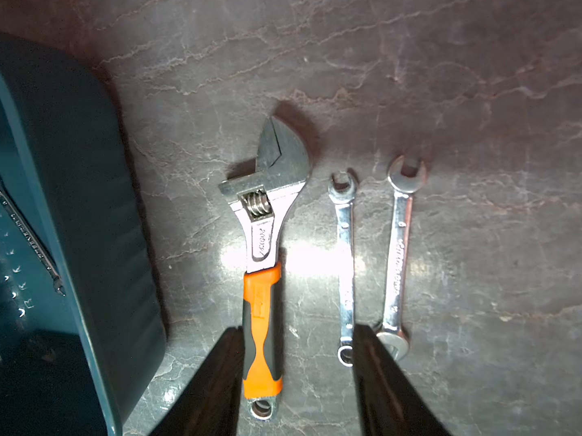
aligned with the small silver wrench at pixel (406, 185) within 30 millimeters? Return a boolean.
False
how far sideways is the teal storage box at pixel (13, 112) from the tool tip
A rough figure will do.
Maybe 112 millimeters left.
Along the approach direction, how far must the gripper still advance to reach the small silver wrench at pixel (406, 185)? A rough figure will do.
Close to 70 millimeters.
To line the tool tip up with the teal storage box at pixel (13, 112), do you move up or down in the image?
Up, toward the teal storage box at pixel (13, 112).
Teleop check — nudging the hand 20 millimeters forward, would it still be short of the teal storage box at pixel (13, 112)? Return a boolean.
True
